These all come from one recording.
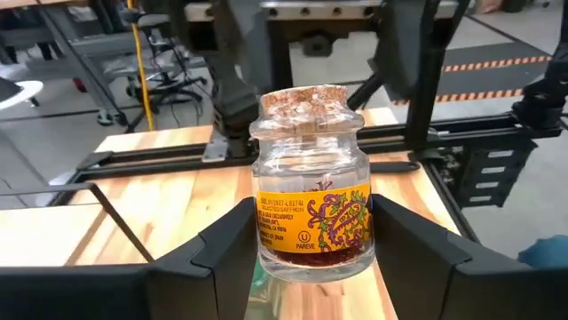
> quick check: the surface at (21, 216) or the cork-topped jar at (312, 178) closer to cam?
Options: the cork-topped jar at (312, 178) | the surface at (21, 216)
the cork-topped jar at (312, 178)
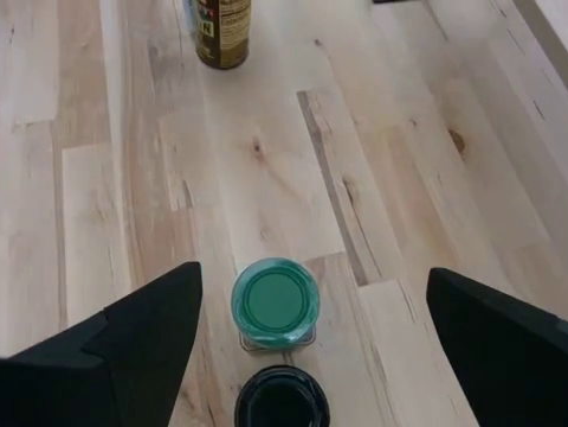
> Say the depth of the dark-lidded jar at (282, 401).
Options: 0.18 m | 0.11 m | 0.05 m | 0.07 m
0.18 m
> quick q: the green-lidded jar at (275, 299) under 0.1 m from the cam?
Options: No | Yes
No
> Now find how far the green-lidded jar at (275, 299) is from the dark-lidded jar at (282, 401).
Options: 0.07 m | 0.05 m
0.05 m
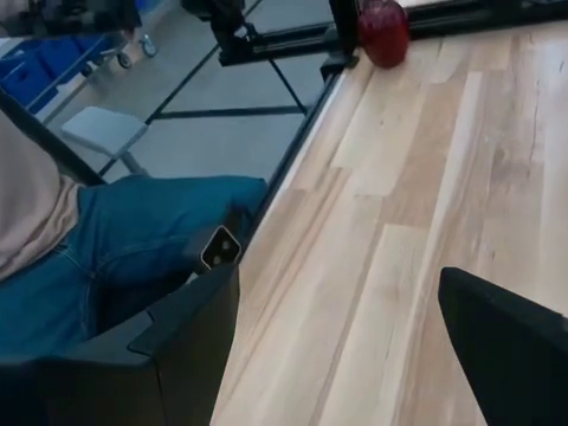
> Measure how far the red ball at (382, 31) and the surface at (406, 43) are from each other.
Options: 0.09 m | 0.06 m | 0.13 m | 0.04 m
0.04 m
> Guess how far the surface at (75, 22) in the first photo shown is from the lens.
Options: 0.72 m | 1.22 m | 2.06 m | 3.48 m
2.06 m
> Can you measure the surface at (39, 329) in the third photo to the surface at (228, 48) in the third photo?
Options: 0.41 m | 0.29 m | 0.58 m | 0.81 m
0.58 m
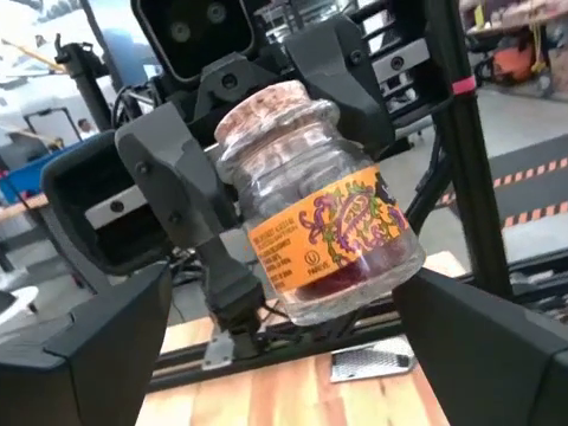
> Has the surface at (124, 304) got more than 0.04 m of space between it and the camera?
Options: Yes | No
Yes
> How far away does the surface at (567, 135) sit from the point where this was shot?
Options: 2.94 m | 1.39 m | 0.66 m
2.94 m
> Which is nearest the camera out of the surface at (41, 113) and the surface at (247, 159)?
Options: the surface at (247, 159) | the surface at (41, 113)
the surface at (247, 159)
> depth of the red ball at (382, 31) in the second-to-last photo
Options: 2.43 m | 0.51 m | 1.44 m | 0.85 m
0.51 m
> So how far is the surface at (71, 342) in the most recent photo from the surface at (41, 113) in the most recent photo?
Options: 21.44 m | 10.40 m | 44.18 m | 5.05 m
5.05 m
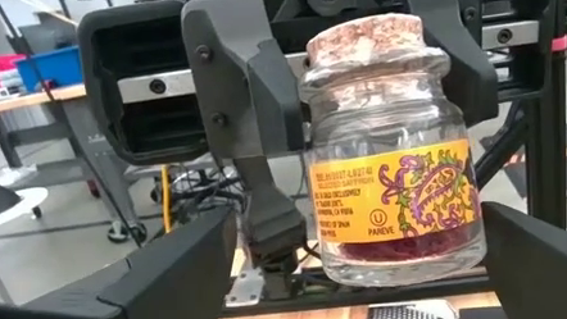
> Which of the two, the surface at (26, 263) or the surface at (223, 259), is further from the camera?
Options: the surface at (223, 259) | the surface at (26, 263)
the surface at (26, 263)
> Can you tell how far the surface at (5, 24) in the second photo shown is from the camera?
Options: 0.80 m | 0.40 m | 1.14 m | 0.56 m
0.40 m
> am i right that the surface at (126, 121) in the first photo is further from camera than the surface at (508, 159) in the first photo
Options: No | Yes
Yes
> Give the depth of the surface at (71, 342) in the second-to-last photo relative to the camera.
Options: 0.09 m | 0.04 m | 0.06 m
0.06 m
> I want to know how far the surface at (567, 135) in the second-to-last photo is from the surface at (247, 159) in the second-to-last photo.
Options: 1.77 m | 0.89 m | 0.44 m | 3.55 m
3.55 m
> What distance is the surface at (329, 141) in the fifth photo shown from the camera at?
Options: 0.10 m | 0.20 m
0.10 m
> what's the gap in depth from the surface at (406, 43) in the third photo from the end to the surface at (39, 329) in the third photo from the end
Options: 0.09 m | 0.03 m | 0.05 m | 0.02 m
0.09 m
